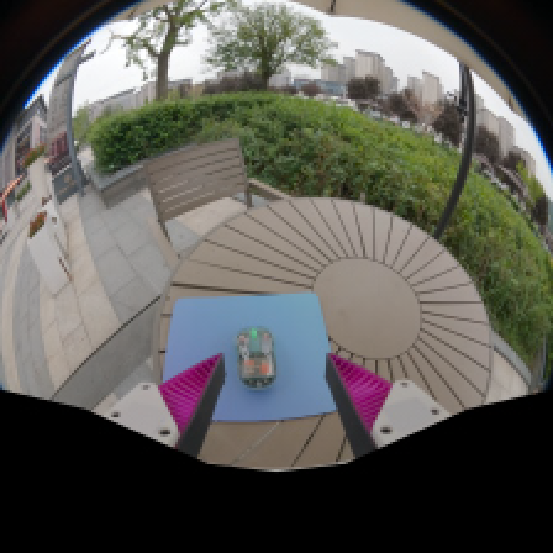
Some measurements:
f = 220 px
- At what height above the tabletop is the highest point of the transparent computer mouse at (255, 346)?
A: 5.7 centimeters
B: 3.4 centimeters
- B
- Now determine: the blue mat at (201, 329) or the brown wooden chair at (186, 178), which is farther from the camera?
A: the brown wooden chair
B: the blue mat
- A
